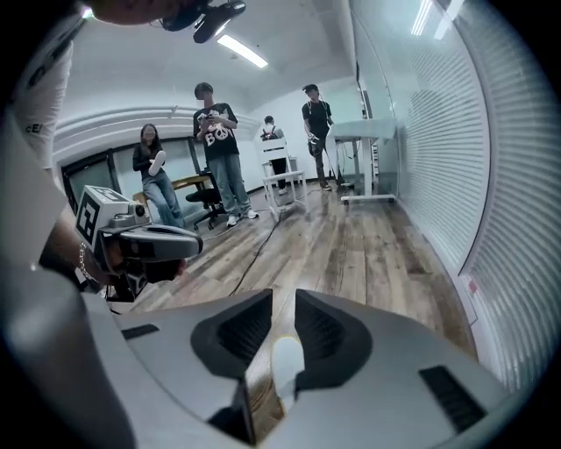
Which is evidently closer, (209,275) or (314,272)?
(314,272)

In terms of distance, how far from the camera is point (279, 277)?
60.8 cm

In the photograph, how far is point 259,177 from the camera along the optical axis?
13.194 feet

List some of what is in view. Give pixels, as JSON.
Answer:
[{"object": "blinds-covered glass wall", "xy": [492, 176]}, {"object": "slipper", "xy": [287, 359]}]

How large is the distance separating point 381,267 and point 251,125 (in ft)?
14.066

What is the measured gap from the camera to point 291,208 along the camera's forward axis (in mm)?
1574

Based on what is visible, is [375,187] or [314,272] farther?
[375,187]

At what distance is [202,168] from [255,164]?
162.7 cm

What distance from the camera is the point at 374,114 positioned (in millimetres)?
1373

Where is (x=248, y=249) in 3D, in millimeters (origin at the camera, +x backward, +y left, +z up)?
(-898, 263, -169)

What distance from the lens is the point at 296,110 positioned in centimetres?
266.9

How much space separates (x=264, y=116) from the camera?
3052mm

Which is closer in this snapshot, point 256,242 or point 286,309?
point 286,309

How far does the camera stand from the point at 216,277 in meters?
0.675

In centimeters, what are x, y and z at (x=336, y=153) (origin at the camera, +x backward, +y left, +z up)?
(-104.8, -44.4, 63.4)

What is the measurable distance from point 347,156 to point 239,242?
3.007 meters

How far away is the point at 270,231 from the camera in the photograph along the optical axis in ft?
3.629

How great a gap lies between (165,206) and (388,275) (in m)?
1.925
